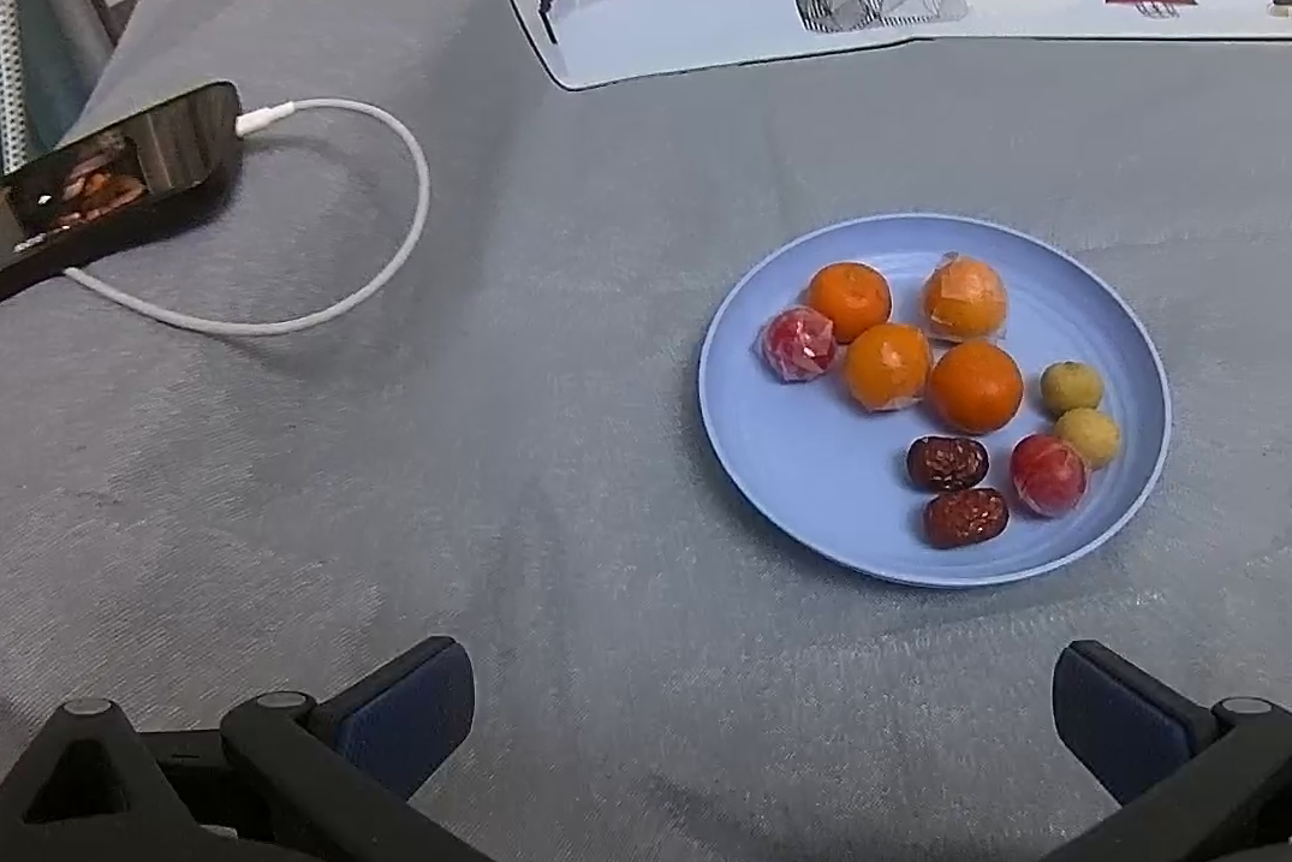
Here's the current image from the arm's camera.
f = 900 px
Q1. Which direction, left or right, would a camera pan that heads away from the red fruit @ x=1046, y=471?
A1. Left.

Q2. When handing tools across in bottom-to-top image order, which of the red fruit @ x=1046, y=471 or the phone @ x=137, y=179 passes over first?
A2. The red fruit.

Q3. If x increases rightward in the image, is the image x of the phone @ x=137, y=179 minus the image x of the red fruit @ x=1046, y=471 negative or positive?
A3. Negative.

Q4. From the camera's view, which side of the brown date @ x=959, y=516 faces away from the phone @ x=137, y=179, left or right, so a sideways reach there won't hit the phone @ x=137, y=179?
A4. Right.

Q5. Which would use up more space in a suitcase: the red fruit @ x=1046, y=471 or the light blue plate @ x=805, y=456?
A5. The light blue plate.

